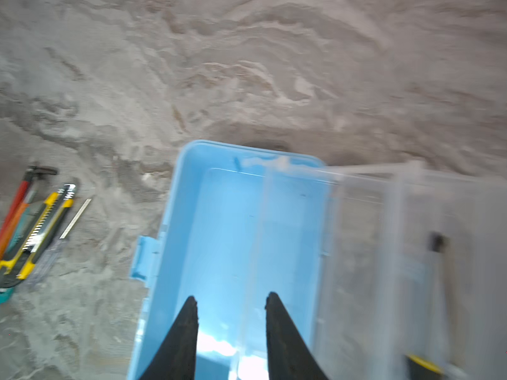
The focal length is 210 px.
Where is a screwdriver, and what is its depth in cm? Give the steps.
Position in the image: (50, 255)
Endpoints: (30, 285), (88, 198)
Apparent size = sqrt((88 - 30)**2 + (285 - 198)**2) = 105 px
Actual size ~ 14.9 cm
Depth = focal length * actual size / apparent size = 210 * 14.9 / 105 = 29.8 cm
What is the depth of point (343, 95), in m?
0.28
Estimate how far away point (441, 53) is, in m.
0.27
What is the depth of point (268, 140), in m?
0.29
